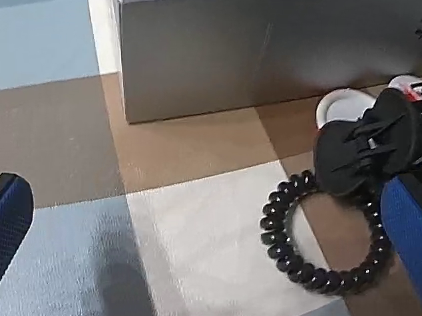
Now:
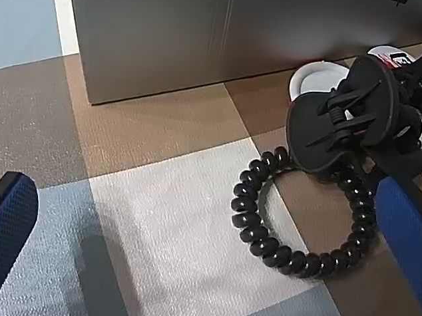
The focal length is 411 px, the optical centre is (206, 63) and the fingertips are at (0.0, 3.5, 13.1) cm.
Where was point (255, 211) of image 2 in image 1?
[282, 230]
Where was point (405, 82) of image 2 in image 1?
out of view
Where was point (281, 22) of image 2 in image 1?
[312, 51]
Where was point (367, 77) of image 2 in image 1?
[392, 109]
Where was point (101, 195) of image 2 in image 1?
[136, 210]
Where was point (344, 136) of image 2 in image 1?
[368, 163]
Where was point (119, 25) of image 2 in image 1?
[160, 51]
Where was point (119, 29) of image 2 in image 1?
[159, 54]
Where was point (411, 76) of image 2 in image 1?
out of view
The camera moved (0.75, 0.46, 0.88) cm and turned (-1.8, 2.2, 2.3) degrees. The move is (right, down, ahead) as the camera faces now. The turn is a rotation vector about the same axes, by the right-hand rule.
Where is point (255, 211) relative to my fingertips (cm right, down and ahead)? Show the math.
In image 1: (282, 230)
Lens distortion: too large to triangulate
Estimated depth ≈ 13.0 cm
Right of the camera ≈ 1.7 cm
Down from the camera ≈ 4.9 cm
Offset = (right, down, depth) − fingertips = (1.7, 4.9, 13.0) − (0.0, 3.5, 13.1) = (1.7, 1.4, -0.1) cm
Between the fingers? maybe
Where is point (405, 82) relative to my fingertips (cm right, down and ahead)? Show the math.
In image 1: out of view, so can't triangulate
Estimated depth ≈ 16.2 cm
Right of the camera ≈ 8.6 cm
Down from the camera ≈ 0.8 cm
Offset = (right, down, depth) − fingertips = (8.6, 0.8, 16.2) − (0.0, 3.5, 13.1) = (8.6, -2.7, 3.1) cm
Between the fingers? no
